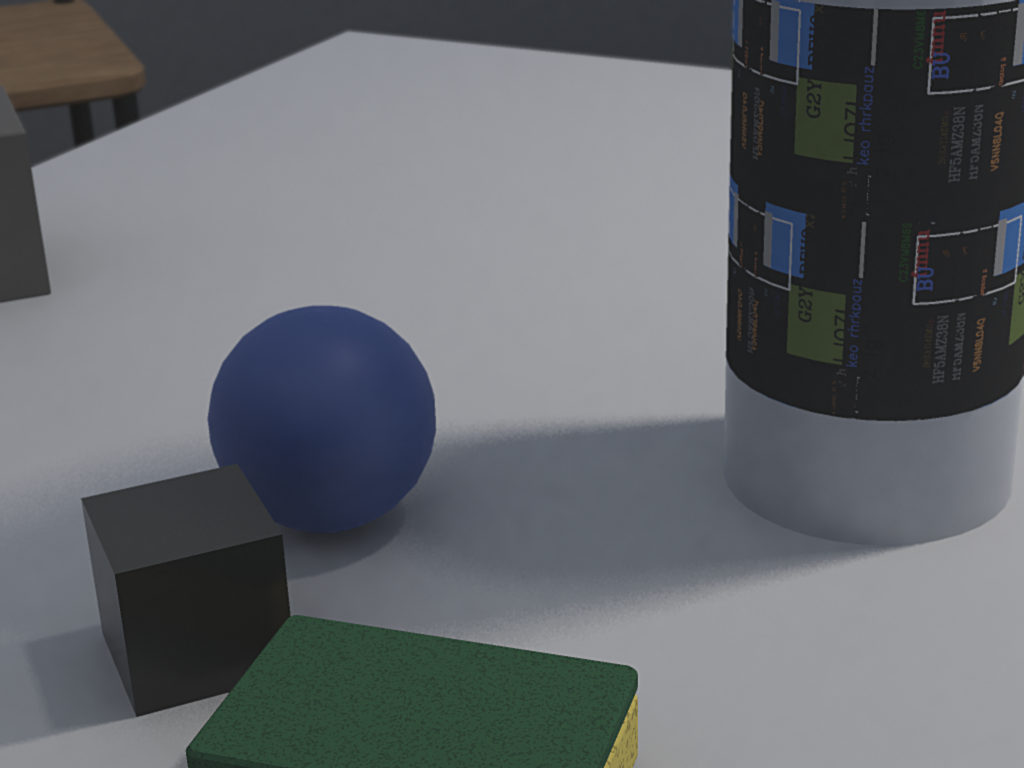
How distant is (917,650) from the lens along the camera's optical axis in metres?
0.453

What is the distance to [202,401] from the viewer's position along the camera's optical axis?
603 millimetres

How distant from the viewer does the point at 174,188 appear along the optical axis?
0.812 m

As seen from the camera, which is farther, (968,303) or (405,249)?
(405,249)

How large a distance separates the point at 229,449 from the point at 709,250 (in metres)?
0.287

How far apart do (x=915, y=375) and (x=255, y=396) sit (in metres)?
0.182

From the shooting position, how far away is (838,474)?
49.5cm

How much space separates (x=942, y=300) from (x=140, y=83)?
164.2cm

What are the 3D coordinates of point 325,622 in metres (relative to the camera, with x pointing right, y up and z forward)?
(-0.046, -0.058, 0.427)

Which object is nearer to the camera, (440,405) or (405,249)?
(440,405)

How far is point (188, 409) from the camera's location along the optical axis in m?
0.598

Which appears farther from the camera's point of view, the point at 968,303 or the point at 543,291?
the point at 543,291

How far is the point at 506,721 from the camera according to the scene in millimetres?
388

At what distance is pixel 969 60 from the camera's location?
44.2 centimetres

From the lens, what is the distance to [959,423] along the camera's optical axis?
48.8 centimetres

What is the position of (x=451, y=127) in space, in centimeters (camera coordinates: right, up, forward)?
(-3.1, 13.0, 88.4)

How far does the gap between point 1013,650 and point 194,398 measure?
29.2 centimetres
